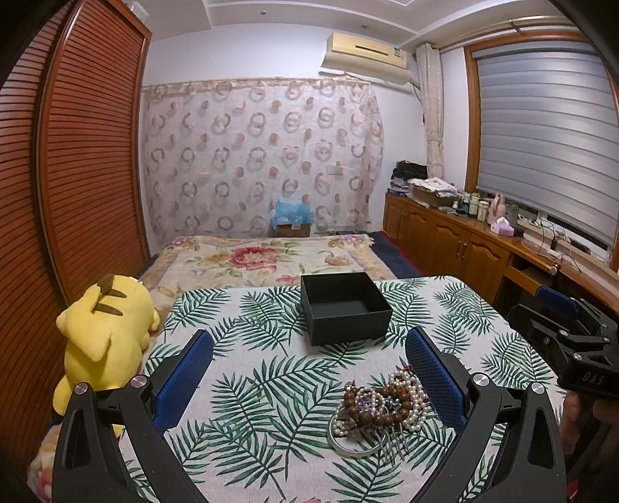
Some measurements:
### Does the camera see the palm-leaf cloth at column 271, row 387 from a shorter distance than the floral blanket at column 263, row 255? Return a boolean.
True

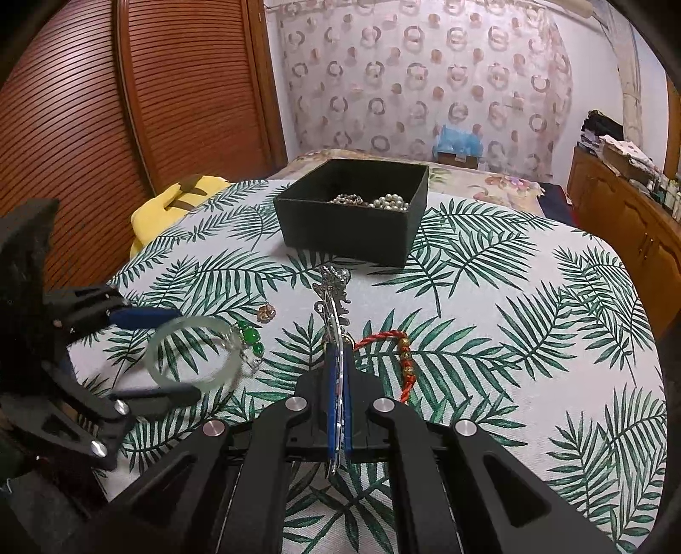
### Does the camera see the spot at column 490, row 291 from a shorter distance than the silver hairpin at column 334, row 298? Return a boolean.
False

